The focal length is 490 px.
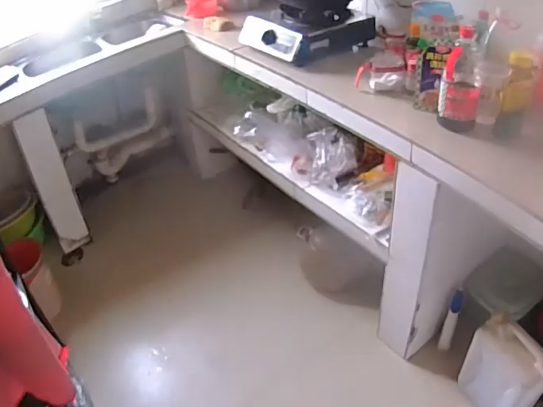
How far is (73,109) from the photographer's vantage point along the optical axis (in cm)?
201.5

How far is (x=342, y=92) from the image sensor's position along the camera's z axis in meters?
1.353

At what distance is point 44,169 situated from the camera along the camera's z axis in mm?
1856

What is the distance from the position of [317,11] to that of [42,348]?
50.62 inches

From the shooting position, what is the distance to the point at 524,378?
44.54 inches

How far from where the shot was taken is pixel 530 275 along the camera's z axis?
1.382 m

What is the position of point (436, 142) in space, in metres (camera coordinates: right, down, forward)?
(0.405, -0.159, 1.165)

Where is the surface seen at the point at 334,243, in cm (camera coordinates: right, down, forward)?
(22.6, 14.4, 174.4)

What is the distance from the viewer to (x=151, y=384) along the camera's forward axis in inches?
62.92

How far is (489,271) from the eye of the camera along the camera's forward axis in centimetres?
146.1

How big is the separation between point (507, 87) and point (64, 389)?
1.168 meters

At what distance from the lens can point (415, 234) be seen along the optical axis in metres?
1.252

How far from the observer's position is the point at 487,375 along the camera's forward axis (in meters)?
1.238

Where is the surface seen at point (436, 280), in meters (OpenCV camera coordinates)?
(0.468, 0.214, 1.324)
